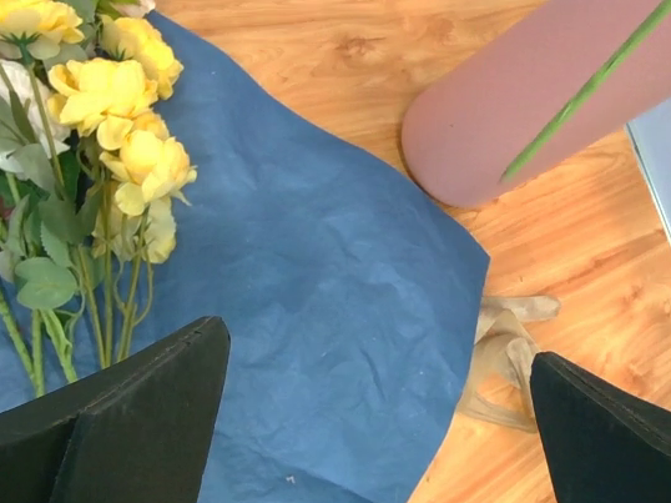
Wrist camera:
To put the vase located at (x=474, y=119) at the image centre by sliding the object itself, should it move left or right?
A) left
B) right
A)
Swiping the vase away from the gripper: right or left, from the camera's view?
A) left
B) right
B)
